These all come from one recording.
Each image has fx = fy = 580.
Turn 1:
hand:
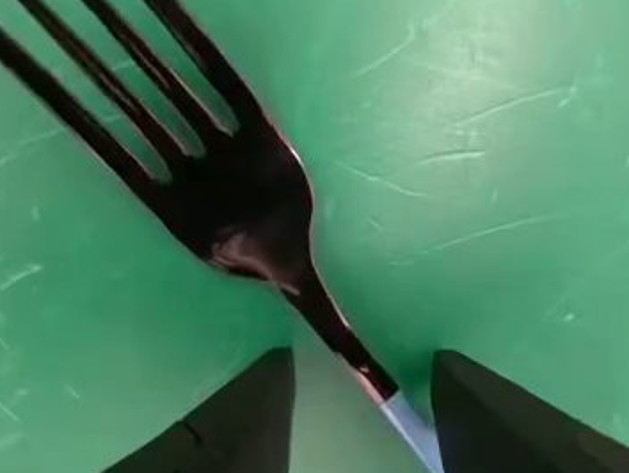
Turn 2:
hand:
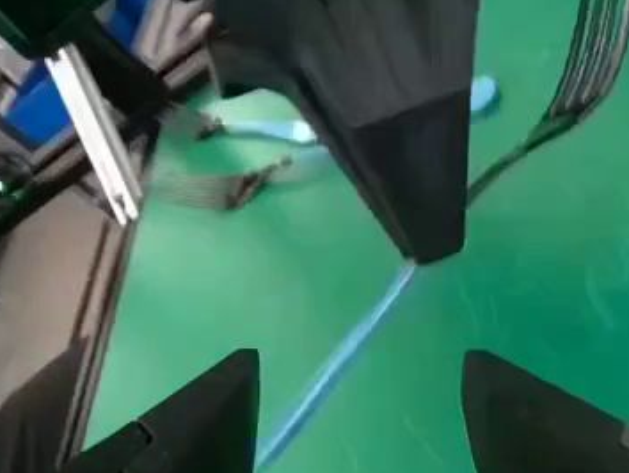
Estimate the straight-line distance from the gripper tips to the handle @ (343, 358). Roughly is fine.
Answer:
12 cm.
